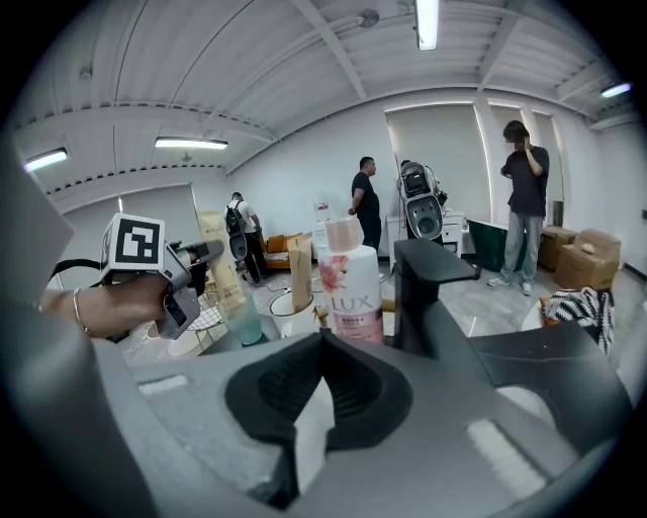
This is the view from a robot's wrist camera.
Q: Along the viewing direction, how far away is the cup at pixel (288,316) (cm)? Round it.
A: The cup at pixel (288,316) appears at a camera distance of 22cm.
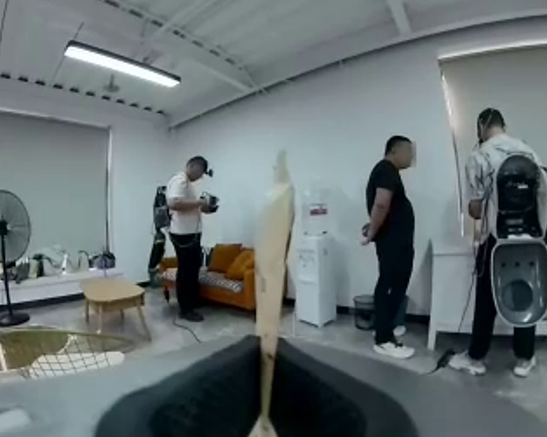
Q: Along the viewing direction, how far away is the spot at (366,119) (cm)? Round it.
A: The spot at (366,119) appears at a camera distance of 256cm.
